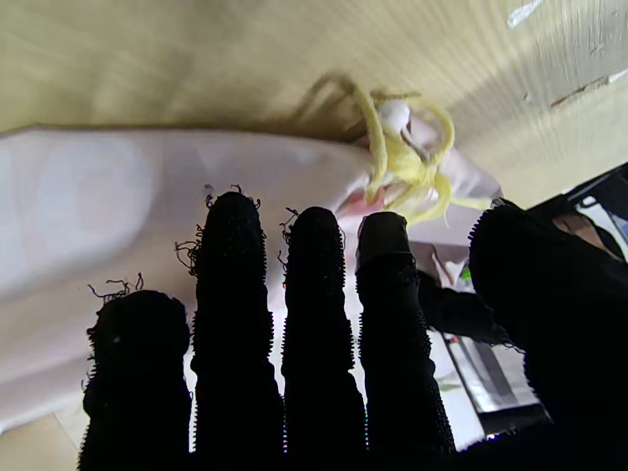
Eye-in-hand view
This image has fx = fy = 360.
The distance between the lens and pixel <318, 127> is 0.192 metres.
The distance between the lens and pixel <544, 155> is 0.408 metres.
The distance between the lens and pixel <260, 42> is 0.127 metres.
The distance between the lens and pixel <609, 100> is 0.316 metres.
The distance between the lens and pixel <473, 147> is 0.303 metres.
The distance between the lens and pixel <269, 46> is 0.130 metres.
